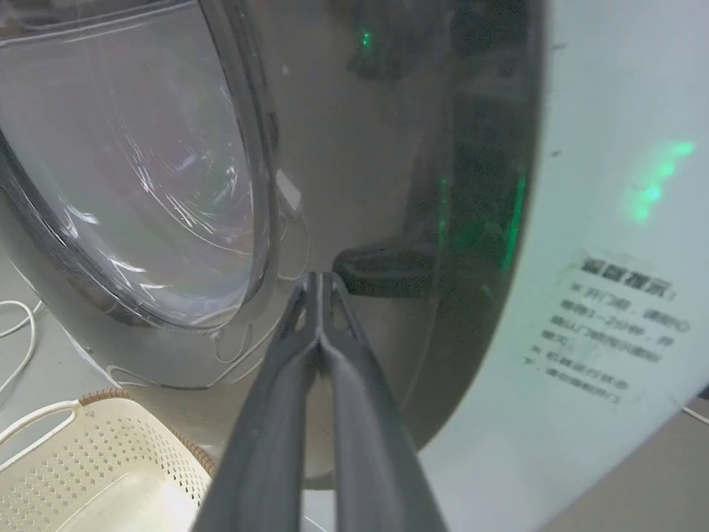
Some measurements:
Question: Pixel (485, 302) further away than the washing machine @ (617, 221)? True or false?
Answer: True

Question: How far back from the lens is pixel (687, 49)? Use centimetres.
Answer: About 7.2 centimetres

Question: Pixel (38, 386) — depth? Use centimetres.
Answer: About 55.8 centimetres

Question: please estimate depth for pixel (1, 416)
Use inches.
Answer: About 20.0 inches

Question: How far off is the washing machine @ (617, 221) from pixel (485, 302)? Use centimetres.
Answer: About 3.9 centimetres

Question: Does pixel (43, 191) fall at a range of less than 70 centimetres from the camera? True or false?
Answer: True

